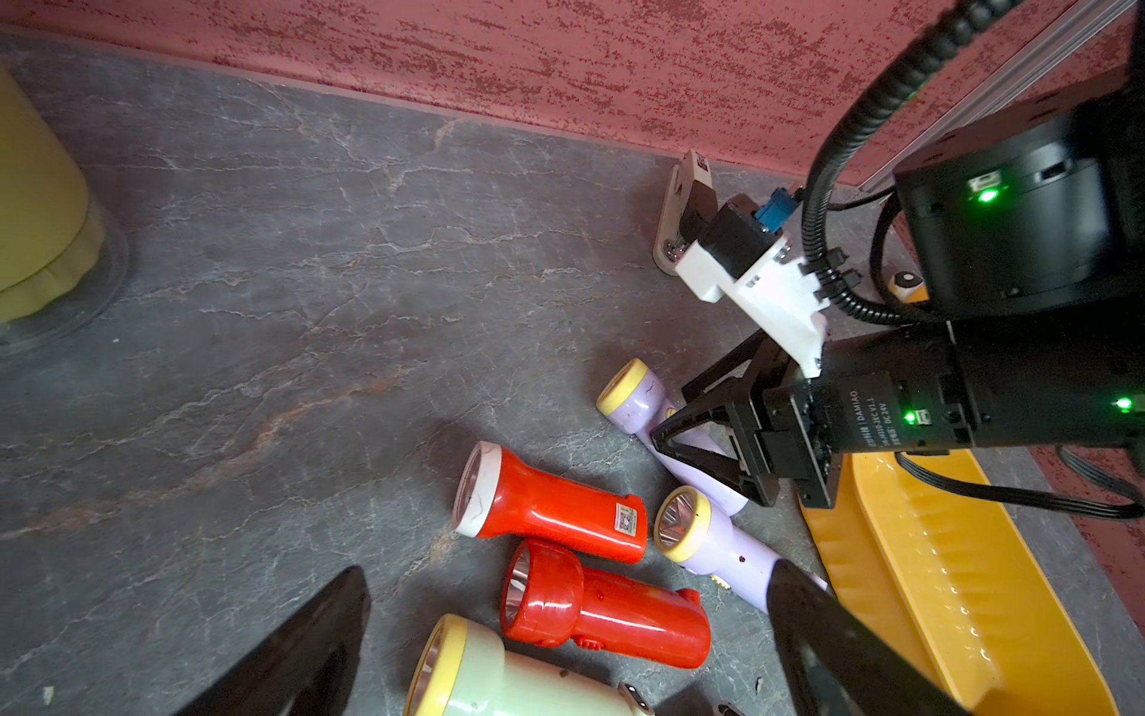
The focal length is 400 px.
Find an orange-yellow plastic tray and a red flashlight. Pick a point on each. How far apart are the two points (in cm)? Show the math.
Orange-yellow plastic tray: at (932, 568), depth ≈ 36.2 cm
Red flashlight: at (562, 602), depth ≈ 20.5 cm
Gap in the image plane ≈ 33.7 cm
Depth gap = 36.2 - 20.5 = 15.7 cm
Distance = √(gap in the image plane² + depth gap²) = √(33.7² + 15.7²) = 37.2 cm
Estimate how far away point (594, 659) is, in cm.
23.8
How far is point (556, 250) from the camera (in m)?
0.359
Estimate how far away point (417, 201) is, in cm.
32.6
